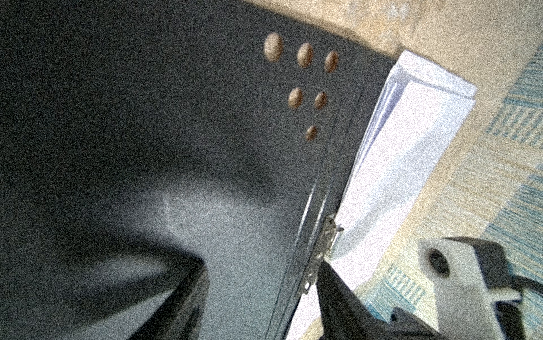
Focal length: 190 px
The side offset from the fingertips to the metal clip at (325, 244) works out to two inches to the right.
